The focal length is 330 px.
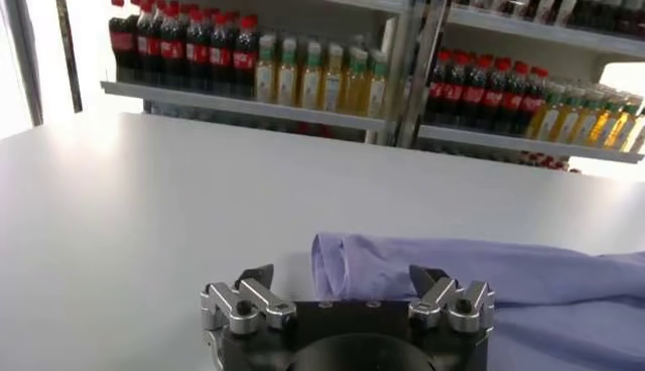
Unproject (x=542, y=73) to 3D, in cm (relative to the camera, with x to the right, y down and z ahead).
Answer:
(74.1, -39.5, 110.8)

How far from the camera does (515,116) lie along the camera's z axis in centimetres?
115.4

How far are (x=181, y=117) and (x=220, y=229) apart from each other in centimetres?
105.0

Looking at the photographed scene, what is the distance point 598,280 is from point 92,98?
1982 millimetres

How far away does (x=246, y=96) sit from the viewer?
1062 mm

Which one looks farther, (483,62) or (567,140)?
(567,140)

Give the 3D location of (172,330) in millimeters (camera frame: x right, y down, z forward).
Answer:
(-94, 87, 207)

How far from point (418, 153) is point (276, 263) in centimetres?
39.0

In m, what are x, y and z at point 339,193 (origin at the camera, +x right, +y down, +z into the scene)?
(0.020, 0.003, 0.411)

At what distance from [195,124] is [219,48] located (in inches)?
21.96

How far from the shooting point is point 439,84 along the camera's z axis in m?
1.08

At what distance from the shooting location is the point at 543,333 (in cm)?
23.6

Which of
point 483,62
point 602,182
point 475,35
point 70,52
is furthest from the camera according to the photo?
point 475,35

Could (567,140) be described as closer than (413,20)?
No

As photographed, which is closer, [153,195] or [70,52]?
[153,195]

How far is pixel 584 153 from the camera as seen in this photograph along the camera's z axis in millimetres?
1186

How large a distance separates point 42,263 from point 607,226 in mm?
624

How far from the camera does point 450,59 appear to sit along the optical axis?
108.3 centimetres

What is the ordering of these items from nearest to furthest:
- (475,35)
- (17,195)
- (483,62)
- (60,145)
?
(17,195) → (60,145) → (483,62) → (475,35)

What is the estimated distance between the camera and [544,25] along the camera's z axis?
1017 millimetres

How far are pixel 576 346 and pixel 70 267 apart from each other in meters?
0.36

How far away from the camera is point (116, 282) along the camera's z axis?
0.23 metres

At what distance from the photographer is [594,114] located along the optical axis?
1.15 metres
